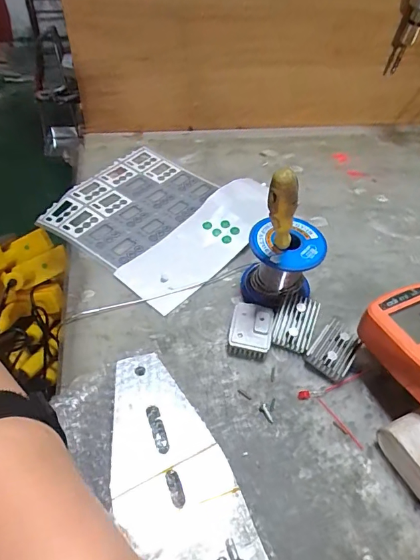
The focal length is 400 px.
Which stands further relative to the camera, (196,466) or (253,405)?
(253,405)

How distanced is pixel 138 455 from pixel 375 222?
0.35m

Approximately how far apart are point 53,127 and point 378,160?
4.980 ft

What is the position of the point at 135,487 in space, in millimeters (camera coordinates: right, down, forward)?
(-43, 120, 234)

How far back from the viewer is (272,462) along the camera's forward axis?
276 mm

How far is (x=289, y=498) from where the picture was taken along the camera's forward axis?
10.30 inches

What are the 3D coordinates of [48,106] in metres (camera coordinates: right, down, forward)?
(-0.611, -0.656, 1.530)

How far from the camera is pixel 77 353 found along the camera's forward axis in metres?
0.33

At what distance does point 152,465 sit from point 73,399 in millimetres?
80

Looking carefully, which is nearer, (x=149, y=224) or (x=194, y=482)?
(x=194, y=482)

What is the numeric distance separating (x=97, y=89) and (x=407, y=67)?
0.42m

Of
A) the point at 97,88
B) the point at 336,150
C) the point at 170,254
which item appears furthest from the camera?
the point at 336,150

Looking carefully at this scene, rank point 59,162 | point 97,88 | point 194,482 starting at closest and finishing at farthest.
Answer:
point 194,482 < point 97,88 < point 59,162

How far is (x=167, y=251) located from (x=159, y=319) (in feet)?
0.26

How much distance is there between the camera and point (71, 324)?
0.34m

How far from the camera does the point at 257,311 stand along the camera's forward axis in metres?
0.34

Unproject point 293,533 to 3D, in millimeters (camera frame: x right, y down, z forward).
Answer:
(51, 156, 249)

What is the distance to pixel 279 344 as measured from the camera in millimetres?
333

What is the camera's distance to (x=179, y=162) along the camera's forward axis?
1.674 ft

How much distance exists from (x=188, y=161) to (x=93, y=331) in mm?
270

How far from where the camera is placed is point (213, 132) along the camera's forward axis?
1.805 feet

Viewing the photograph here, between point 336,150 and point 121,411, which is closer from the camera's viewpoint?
point 121,411

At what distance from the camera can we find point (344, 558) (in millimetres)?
242
